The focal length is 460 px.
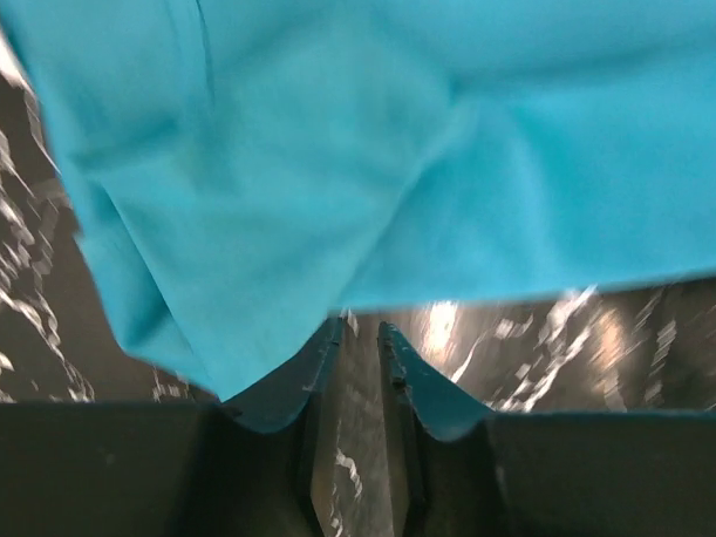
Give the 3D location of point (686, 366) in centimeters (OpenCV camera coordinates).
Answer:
(16.5, 4.9, 22.3)

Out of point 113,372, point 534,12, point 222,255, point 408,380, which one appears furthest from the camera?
point 113,372

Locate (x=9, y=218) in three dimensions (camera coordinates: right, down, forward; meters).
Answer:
(-0.166, -0.024, 0.218)

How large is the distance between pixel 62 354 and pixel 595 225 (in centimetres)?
27.0

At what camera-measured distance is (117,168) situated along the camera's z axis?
19.5 centimetres

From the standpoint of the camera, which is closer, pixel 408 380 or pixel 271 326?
pixel 408 380

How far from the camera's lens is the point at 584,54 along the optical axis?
0.188m

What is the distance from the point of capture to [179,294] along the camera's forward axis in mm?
210

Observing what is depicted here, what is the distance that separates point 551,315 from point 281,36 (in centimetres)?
17.6

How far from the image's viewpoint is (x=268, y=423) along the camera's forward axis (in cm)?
6.9

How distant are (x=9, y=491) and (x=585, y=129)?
0.711ft

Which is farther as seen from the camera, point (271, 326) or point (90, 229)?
point (271, 326)

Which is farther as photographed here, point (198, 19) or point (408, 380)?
point (198, 19)

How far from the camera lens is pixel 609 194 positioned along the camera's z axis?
0.201 meters

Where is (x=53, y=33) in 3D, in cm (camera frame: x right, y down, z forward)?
(-12.8, -9.8, 19.4)

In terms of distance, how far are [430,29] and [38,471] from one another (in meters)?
0.201

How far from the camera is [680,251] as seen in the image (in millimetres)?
207

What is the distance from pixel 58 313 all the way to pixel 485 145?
0.729 ft

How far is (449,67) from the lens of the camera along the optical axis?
193 mm

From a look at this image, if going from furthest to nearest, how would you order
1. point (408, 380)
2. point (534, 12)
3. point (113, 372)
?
1. point (113, 372)
2. point (534, 12)
3. point (408, 380)

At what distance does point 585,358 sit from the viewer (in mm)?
224

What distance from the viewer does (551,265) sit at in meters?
0.210

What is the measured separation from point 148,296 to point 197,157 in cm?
6.5
